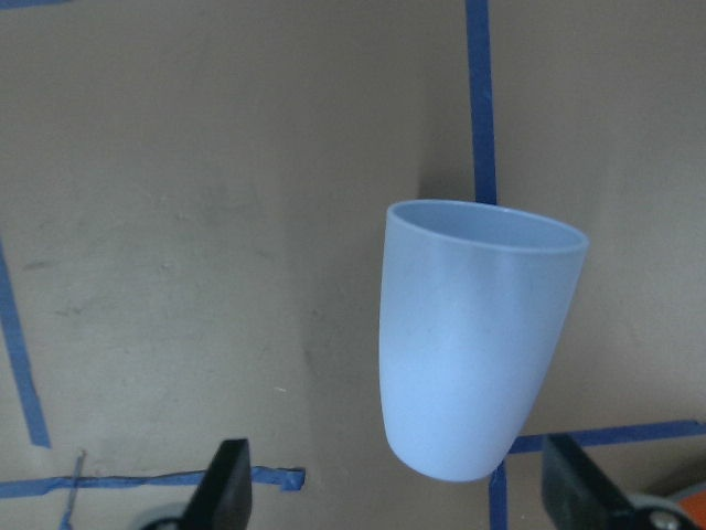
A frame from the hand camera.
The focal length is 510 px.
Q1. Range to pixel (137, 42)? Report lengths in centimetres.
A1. 22.3 centimetres

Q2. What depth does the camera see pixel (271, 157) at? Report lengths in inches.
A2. 9.2 inches

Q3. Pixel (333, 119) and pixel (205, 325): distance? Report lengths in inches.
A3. 4.6 inches

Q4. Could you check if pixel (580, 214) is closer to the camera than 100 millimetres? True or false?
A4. false

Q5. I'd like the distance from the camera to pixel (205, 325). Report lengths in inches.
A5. 9.9 inches

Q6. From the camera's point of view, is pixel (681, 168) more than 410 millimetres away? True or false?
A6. false

